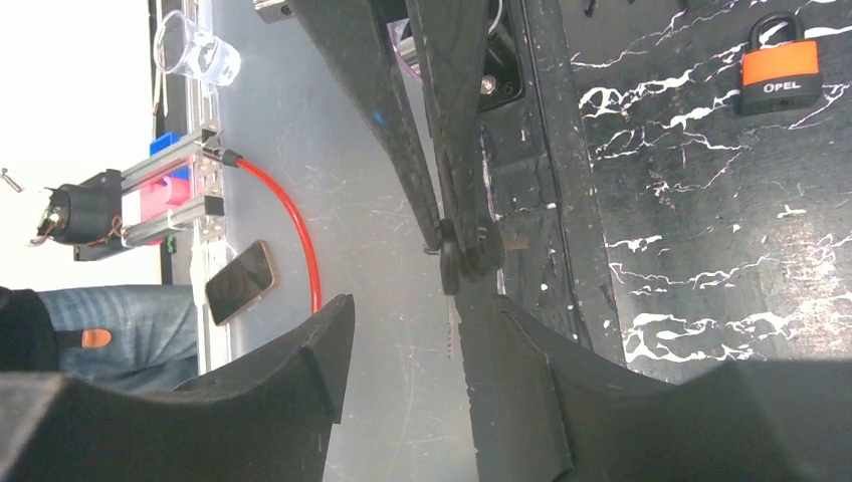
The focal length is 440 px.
### How far from the tips of my gripper is the padlock? (in millimeters) Just the number.
331

